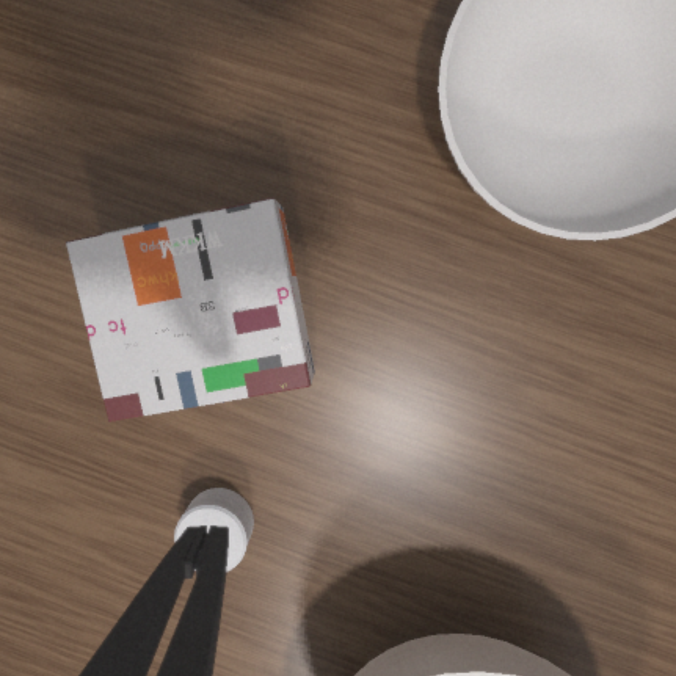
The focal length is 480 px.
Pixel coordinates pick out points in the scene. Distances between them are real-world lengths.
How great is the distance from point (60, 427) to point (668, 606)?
0.350 metres

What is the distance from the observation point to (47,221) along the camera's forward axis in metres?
0.251

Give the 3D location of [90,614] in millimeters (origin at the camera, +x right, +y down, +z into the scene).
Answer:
(-148, 164, 281)

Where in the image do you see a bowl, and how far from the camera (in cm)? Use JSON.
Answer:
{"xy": [599, 74], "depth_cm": 23.5}

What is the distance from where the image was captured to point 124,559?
276 millimetres

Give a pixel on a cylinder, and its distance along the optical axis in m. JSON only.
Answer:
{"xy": [221, 512], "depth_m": 0.247}

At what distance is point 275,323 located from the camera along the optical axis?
0.220 m

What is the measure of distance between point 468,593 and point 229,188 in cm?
25.8

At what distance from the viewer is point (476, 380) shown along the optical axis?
26.0cm

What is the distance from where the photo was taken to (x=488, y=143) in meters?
0.238

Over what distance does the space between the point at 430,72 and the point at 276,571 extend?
0.281 m

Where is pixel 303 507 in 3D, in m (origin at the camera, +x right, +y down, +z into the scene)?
(-0.020, 0.095, 0.270)

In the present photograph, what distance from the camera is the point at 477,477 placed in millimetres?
267

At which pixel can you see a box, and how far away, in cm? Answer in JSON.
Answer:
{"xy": [193, 311], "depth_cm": 22.0}

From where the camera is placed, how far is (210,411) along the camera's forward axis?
264mm

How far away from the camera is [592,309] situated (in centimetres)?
25.4
